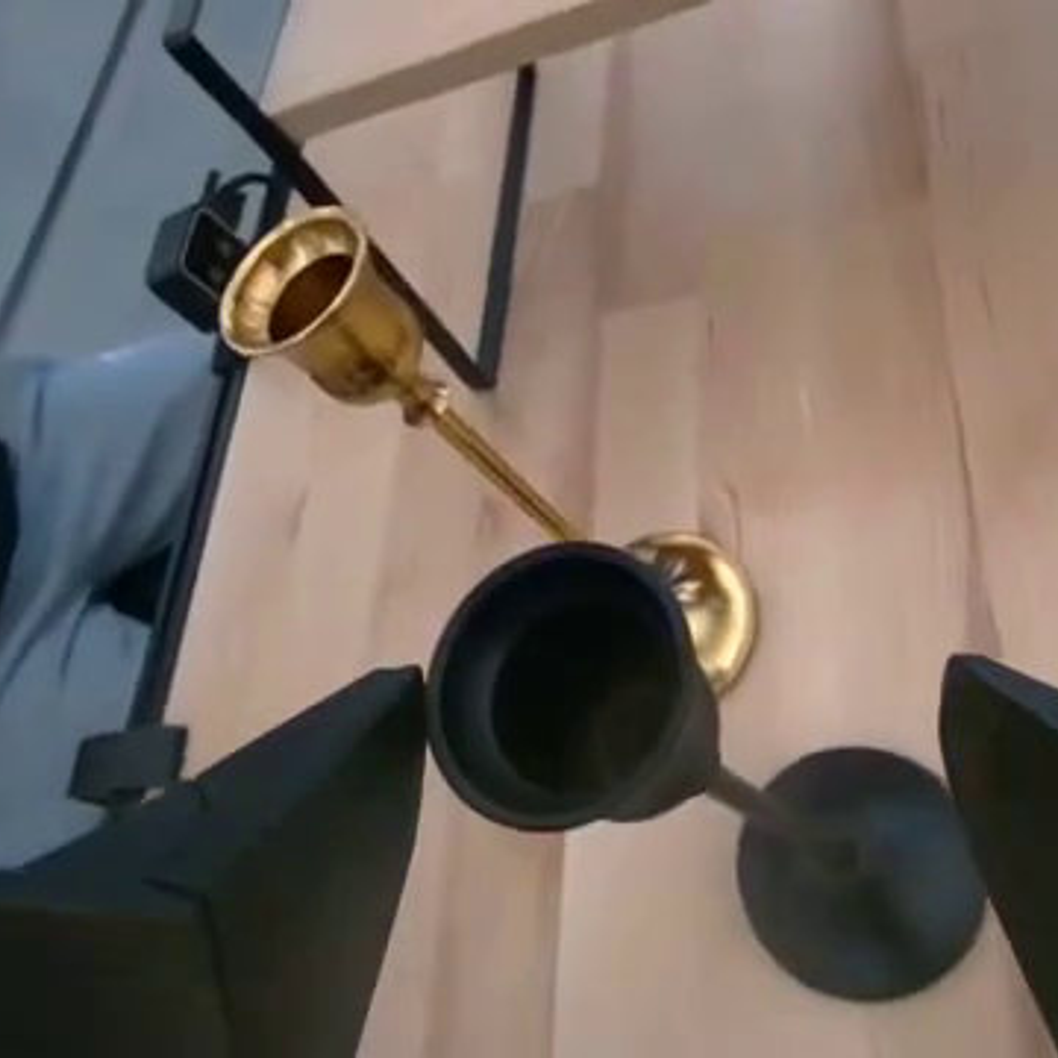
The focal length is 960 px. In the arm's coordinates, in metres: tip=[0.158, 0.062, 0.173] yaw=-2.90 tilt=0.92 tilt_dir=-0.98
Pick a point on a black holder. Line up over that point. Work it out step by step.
Black holder: at (568, 689)
Going straight down, the gripper lands at: (923, 892)
Error right in the image ≈ -0.021 m
Error up in the image ≈ 0.006 m
Image right, in the arm's axes = (cos(yaw), sin(yaw)) = (cos(-2.90), sin(-2.90)) = (-0.971, -0.239)
Image up, in the arm's axes = (-sin(yaw), cos(yaw)) = (0.239, -0.971)
Move = error right × image right + error up × image up = -0.021 × (-0.971, -0.239) + 0.006 × (0.239, -0.971) = (0.022, -0.001) m
Goal = tip + move = (0.158, 0.062) + (0.022, -0.001) = (0.180, 0.061) m
Distance to move = √(0.022² + (-0.001)²) = 0.022 m
Lined up before the move (within 0.02 m)? 0.022 ≥ 0.02, so no
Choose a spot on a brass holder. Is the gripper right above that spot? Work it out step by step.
Brass holder: at (324, 301)
Going straight down, the gripper lands at: (923, 892)
Error right in the image ≈ -0.072 m
Error up in the image ≈ 0.089 m
Image right, in the arm's axes = (cos(yaw), sin(yaw)) = (cos(-2.90), sin(-2.90)) = (-0.971, -0.239)
Image up, in the arm's axes = (-sin(yaw), cos(yaw)) = (0.239, -0.971)
Move = error right × image right + error up × image up = -0.072 × (-0.971, -0.239) + 0.089 × (0.239, -0.971) = (0.091, -0.069) m
Goal = tip + move = (0.158, 0.062) + (0.091, -0.069) = (0.249, -0.007) m
Distance to move = √(0.091² + (-0.069)²) = 0.114 m
Lined up (within 0.02 m)? 0.114 ≥ 0.02, so no
